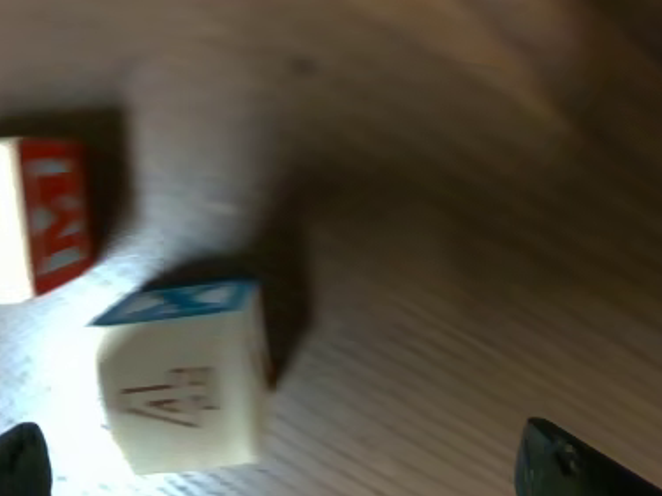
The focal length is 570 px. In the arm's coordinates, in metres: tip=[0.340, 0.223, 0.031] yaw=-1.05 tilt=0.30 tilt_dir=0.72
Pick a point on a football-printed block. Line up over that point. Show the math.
Football-printed block: at (180, 352)
Spot straight below the gripper: (282, 385)
Error right in the picture ≈ -0.016 m
Error up in the picture ≈ 0.018 m
Picture right, in the arm's axes = (cos(yaw), sin(yaw)) = (cos(-1.05), sin(-1.05)) = (0.498, -0.867)
Picture up, in the arm's axes = (-sin(yaw), cos(yaw)) = (0.867, 0.498)
Move = error right * picture right + error up * picture up = -0.016 * (0.498, -0.867) + 0.018 * (0.867, 0.498) = (0.008, 0.023) m
Goal = tip + move = (0.340, 0.223) + (0.008, 0.023) = (0.348, 0.246) m
Length of the move = sqrt(0.008^2 + 0.023^2) = 0.024 m
Lined up to begin with (within 0.02 m)? 0.024 >= 0.02, so no
